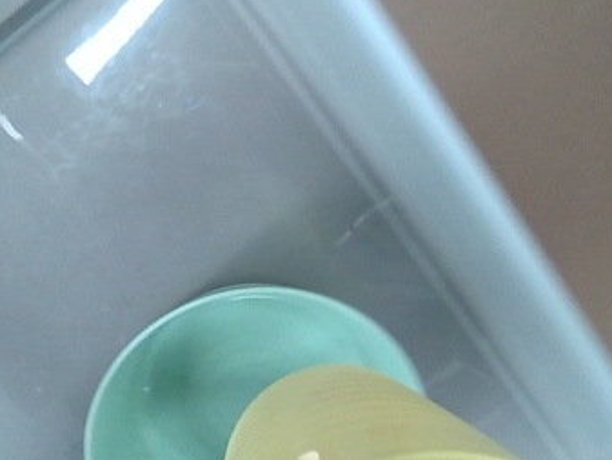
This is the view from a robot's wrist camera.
From this vantage point, how far off is the bowl at pixel <197, 408>?
Options: 0.283 m | 0.104 m | 0.063 m | 0.171 m
0.283 m
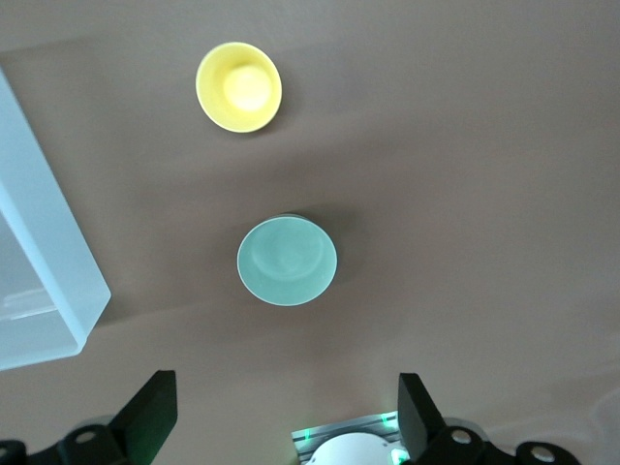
From this vantage point, how far off is point <45, 283>?
Options: 1.431 m | 0.738 m | 0.380 m
0.380 m
